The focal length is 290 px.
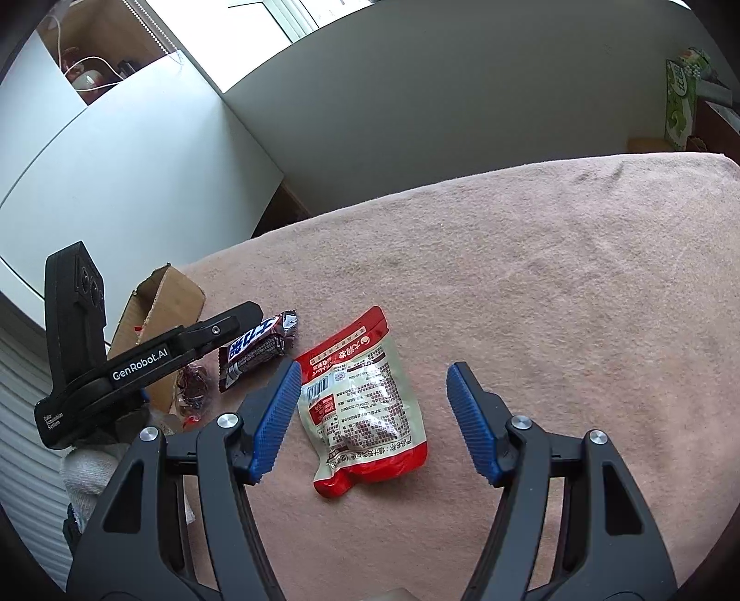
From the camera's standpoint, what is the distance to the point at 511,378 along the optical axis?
4.87 inches

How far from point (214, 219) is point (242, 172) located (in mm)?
158

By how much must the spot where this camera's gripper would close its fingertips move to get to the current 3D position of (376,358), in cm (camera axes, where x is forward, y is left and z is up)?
(3.2, -0.2, -0.2)

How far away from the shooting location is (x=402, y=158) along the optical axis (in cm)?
66.0

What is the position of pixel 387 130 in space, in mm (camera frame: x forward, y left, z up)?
(597, -39, 382)

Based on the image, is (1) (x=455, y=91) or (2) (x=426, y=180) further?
(2) (x=426, y=180)

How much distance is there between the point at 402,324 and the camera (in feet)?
0.56

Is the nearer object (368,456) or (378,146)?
(368,456)

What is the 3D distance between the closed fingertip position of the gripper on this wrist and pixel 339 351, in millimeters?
53

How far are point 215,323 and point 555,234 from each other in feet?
0.73

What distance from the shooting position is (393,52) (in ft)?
1.40

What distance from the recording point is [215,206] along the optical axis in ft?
1.79

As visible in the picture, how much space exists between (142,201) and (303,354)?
480mm

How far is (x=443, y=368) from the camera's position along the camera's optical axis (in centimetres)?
14.4

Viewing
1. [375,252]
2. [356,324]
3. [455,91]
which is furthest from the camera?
[455,91]

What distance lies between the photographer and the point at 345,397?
147 mm

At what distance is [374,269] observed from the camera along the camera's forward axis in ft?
0.67

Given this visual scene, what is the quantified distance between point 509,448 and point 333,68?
2.231 feet

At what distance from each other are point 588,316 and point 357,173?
27.73 inches

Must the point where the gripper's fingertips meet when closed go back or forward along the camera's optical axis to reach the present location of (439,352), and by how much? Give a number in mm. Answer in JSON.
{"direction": "forward", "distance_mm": 21}

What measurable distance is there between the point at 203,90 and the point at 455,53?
0.59m

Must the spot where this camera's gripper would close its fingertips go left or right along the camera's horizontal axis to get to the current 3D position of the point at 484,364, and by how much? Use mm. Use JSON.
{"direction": "right", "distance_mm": 57}

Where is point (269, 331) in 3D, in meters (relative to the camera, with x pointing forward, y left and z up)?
(0.191, 0.072, -0.028)

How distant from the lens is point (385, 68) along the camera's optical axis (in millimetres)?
463

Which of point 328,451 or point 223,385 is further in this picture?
point 223,385

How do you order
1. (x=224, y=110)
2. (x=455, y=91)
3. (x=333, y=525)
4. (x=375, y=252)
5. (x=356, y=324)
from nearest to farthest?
(x=333, y=525) < (x=356, y=324) < (x=375, y=252) < (x=455, y=91) < (x=224, y=110)

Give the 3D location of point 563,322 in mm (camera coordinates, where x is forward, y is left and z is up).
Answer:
(124, -100, -16)
